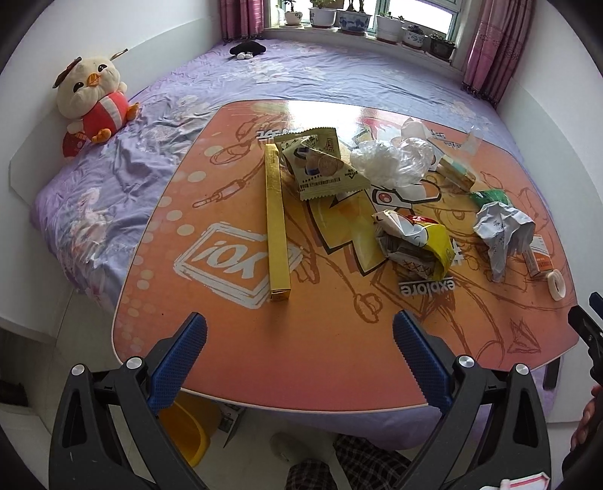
the spot at pixel (424, 181) camera range: 220 mm
dist the spot at pixel (417, 73) to the spot at pixel (345, 79): 636 mm
spatial distance the spot at pixel (234, 69) to the spot at pixel (305, 407): 1427 mm
3D dist the spot at pixel (424, 181) to the spot at pixel (207, 116): 792 mm
